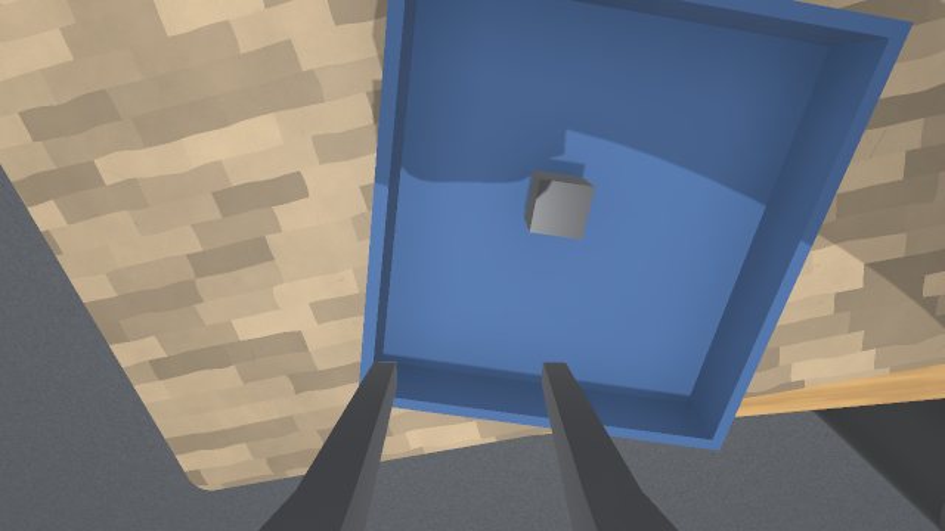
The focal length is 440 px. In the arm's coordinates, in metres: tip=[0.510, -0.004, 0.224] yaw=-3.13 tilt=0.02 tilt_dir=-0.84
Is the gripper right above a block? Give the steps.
Block: at (558, 204)
Spot straight below the gripper: (473, 232)
Offset right in the image ~ 0.041 m
Offset up in the image ~ 0.024 m
Image right, in the arm's axes = (cos(yaw), sin(yaw)) = (cos(-3.13), sin(-3.13)) = (-1.000, -0.012)
Image up, in the arm's axes = (-sin(yaw), cos(yaw)) = (0.012, -1.000)
Move = offset right * image right + offset up * image up = 0.041 * (-1.000, -0.012) + 0.024 * (0.012, -1.000) = (-0.041, -0.024) m
New position = tip + move = (0.510, -0.004) + (-0.041, -0.024) = (0.469, -0.028) m
Length of the move = sqrt((-0.041)**2 + (-0.024)**2) = 0.048 m
Lined up (within 0.02 m)? 0.048 >= 0.02, so no
